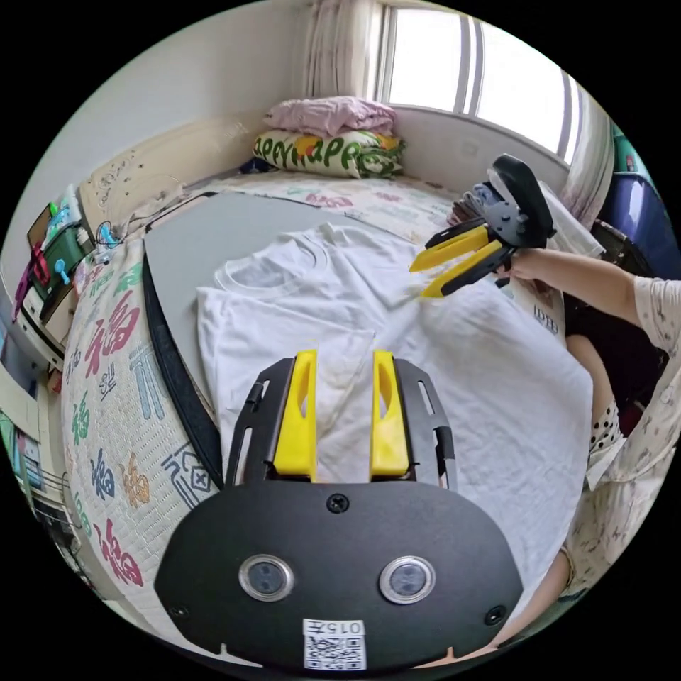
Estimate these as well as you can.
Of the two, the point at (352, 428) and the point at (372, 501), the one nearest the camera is the point at (372, 501).
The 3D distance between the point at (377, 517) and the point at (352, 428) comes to 0.233 meters.
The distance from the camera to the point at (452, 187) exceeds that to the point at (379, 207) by 0.539 meters.
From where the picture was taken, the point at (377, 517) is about 0.043 meters away.
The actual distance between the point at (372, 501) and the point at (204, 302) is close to 0.464 meters.
